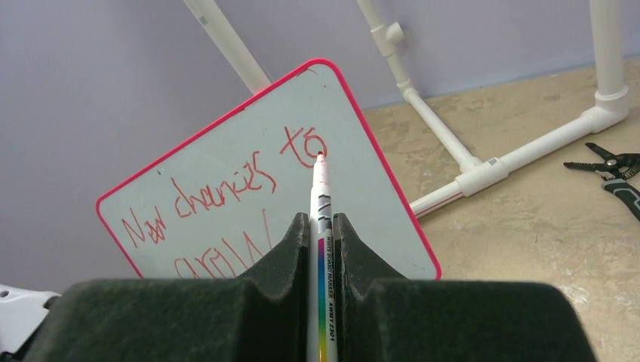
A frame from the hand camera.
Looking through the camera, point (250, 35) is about 92.8cm away.
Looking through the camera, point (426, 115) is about 65.8cm away.
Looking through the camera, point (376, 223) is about 38.5cm away.
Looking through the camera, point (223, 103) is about 90.8cm away.
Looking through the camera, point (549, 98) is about 54.5cm away.
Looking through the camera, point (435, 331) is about 3.2cm away.
